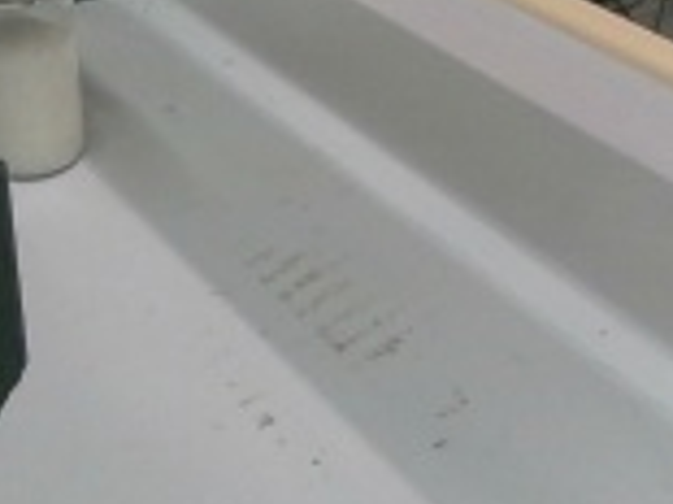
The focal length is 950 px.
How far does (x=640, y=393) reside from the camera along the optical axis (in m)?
0.358

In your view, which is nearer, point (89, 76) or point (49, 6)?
point (49, 6)

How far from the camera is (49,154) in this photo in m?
0.421

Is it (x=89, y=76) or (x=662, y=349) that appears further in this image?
(x=89, y=76)

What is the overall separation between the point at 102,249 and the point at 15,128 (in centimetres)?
7.3

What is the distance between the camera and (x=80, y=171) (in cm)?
43.0

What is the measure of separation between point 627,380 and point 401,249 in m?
0.106

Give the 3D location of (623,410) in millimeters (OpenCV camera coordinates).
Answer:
(104, 56, 351)

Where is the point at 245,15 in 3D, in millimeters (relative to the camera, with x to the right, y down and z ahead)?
(-56, -147, 573)

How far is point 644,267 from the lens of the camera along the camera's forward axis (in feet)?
1.372

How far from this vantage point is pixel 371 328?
370 mm

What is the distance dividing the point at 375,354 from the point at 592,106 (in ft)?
0.808

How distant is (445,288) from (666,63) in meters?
0.285

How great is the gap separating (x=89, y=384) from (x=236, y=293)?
70 millimetres

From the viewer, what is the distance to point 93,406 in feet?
1.065

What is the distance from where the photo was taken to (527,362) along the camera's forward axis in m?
0.364

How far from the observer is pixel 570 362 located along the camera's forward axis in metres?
0.366

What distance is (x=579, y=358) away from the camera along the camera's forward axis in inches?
14.55

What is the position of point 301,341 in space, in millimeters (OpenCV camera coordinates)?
(-13, 33, 360)

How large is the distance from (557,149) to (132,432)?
0.898 feet
